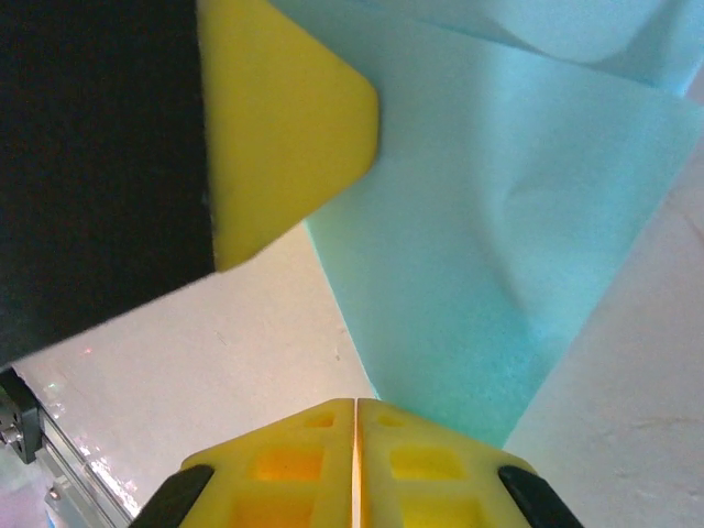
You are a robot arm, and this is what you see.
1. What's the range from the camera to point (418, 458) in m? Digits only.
0.072
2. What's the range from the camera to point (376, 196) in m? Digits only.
0.085
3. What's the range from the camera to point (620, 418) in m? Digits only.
0.071
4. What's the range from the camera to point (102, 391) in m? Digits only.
0.202
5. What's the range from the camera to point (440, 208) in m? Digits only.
0.078
